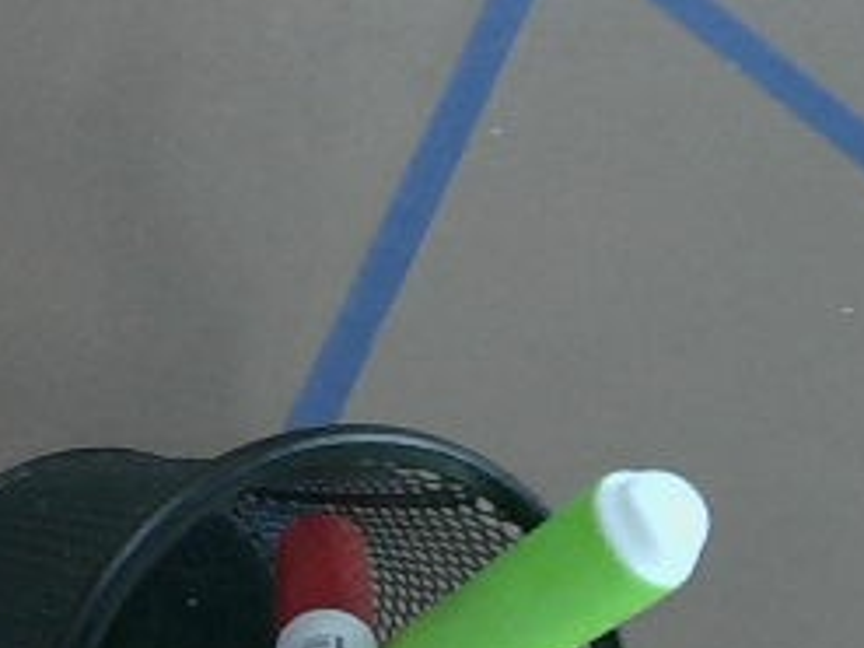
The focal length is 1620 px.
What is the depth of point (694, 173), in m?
0.343
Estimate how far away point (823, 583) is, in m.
0.353
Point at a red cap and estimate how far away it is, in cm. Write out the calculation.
Pixel: (320, 558)
Endpoints: (278, 572), (369, 572)
Size in pixels = 369 - 278 = 91 px
True size ≈ 1.2 cm
Depth = focal length · true size / size in pixels = 1620 · 1.2 / 91 = 21.4 cm
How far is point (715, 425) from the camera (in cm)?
34.3
